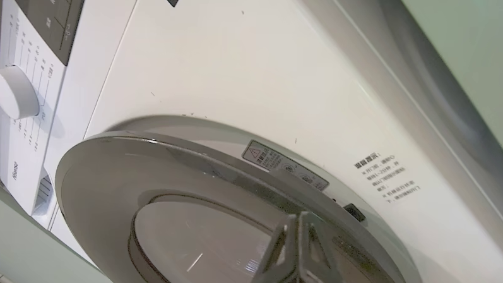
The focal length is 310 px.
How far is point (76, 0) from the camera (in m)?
0.233
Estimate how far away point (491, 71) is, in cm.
18.1
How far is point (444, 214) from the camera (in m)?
0.236
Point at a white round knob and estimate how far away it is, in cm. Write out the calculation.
Pixel: (12, 92)
Opposite edges: (5, 66), (23, 118)
Size in the image = √((23 − 5)² + (118 − 66)²) = 55 px
Physical size ≈ 5.4 cm
Distance = focal length × physical size / size in the image = 310 × 5.4 / 55 = 30.4 cm
